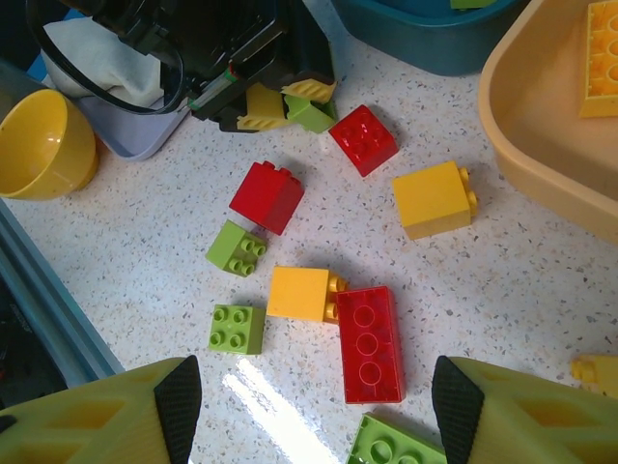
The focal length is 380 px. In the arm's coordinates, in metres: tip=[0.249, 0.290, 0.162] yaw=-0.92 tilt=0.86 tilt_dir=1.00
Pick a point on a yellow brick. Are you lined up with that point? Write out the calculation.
Yellow brick: at (435, 197)
Going straight down, the gripper lands at: (403, 369)
Offset right in the image ≈ 0.028 m
Offset up in the image ≈ 0.093 m
Image right, in the arm's axes = (cos(yaw), sin(yaw)) = (cos(-0.92), sin(-0.92)) = (0.606, -0.796)
Image up, in the arm's axes = (-sin(yaw), cos(yaw)) = (0.796, 0.606)
Move = offset right · image right + offset up · image up = 0.028 · (0.606, -0.796) + 0.093 · (0.796, 0.606) = (0.091, 0.034) m
Goal = tip + move = (0.249, 0.290) + (0.091, 0.034) = (0.340, 0.324) m
Distance to move = √(0.091² + 0.034²) = 0.097 m
Lined up (within 0.02 m)? 0.097 ≥ 0.02, so no
